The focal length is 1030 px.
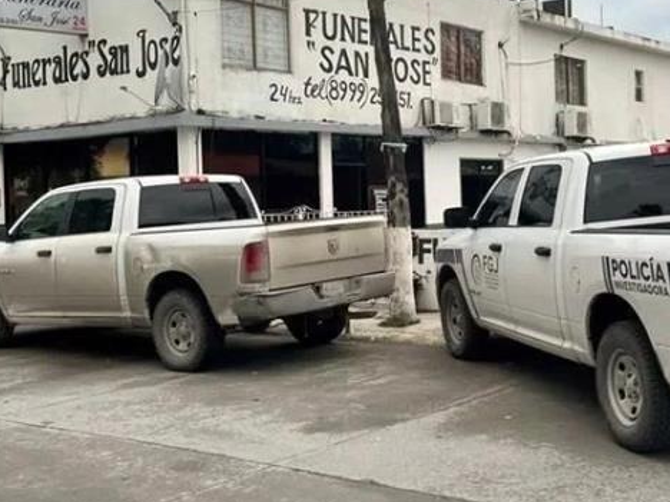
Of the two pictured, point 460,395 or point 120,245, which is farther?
point 120,245

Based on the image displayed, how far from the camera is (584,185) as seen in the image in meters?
7.24

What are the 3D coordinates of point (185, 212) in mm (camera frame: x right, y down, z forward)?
(-1520, -400, 10824)

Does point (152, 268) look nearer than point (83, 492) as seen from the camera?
No

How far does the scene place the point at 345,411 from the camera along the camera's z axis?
8.08m

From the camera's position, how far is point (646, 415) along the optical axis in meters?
6.02

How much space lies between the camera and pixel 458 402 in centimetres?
813

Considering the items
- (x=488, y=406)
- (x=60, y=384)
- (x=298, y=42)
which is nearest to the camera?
(x=488, y=406)

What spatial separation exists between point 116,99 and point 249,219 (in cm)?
866

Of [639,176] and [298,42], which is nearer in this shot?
[639,176]

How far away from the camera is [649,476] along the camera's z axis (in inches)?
228

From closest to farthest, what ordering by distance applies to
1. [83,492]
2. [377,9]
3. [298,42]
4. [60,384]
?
[83,492]
[60,384]
[377,9]
[298,42]

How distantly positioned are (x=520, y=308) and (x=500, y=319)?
2.10 ft

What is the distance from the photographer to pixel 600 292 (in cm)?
646

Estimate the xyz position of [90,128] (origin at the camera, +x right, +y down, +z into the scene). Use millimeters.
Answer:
(-4299, -2195, 18887)

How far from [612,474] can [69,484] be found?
3261mm

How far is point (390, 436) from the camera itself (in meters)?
7.15

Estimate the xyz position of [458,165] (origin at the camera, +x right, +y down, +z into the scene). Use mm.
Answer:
(2697, -1873, 22273)

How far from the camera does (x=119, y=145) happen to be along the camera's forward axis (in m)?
19.0

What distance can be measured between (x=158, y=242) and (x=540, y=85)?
16.1m

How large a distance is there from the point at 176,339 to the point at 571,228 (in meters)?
4.60

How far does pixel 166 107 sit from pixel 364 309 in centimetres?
593

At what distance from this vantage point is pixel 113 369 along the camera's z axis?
1074 centimetres
